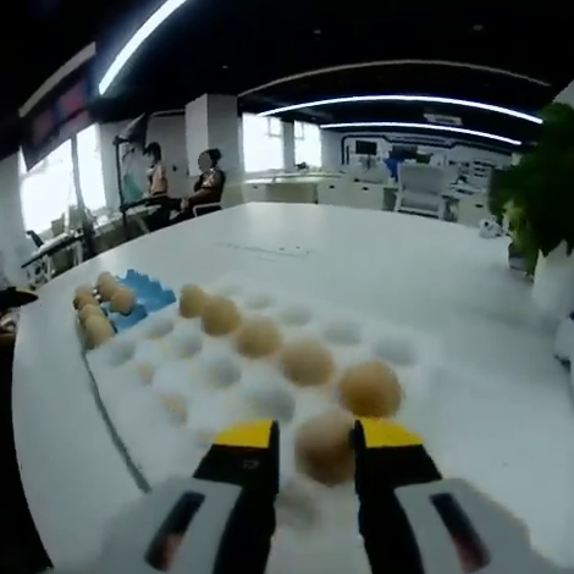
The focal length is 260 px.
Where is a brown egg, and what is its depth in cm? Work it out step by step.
Pixel: (307, 360)
Opposite edges: (281, 362), (334, 362)
Span in pixels = 334 - 281 = 53 px
Physical span: about 4.0 cm
Distance from the camera = focal length * physical span / span in pixels = 260 * 4.0 / 53 = 19.6 cm
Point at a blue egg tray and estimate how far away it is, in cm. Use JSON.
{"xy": [147, 298], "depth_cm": 29.8}
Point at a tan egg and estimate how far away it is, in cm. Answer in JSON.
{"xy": [369, 385], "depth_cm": 15.4}
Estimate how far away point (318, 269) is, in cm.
44.7
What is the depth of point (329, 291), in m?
0.38
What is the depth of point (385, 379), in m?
0.16
